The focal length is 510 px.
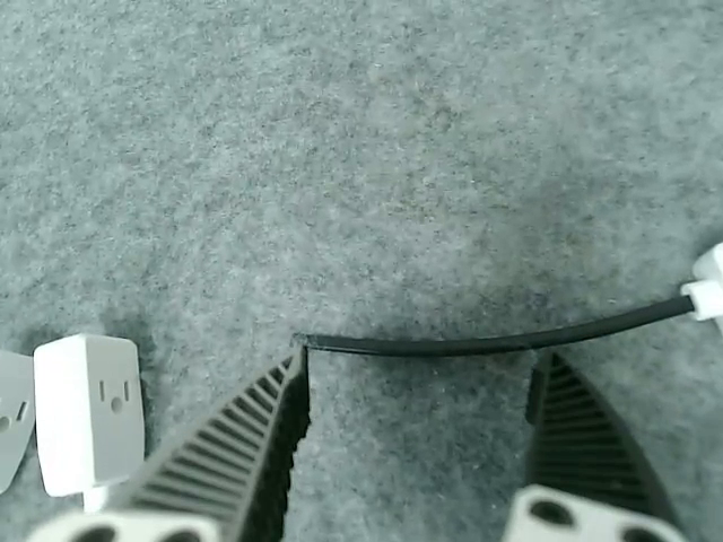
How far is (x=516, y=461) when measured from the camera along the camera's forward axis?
0.146 m

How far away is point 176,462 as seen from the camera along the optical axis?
90mm

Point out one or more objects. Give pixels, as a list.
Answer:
- thin black cord [452, 342]

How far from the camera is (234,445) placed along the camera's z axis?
0.308ft

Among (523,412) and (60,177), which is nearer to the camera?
(523,412)

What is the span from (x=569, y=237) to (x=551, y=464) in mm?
93

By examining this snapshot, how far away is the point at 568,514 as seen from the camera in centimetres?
7.3

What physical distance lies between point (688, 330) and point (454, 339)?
0.219 feet

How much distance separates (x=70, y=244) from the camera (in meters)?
0.193

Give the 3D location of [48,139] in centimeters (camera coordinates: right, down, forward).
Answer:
(-12.3, -5.2, 21.0)

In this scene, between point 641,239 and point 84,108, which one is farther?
point 84,108

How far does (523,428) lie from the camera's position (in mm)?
148

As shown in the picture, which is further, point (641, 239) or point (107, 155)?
point (107, 155)

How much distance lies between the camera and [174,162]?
19.7cm

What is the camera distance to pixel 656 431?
0.470 ft

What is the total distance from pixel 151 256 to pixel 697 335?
0.178 metres

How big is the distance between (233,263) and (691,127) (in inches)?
6.21

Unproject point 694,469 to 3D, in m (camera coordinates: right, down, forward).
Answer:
(0.094, 0.055, 0.140)
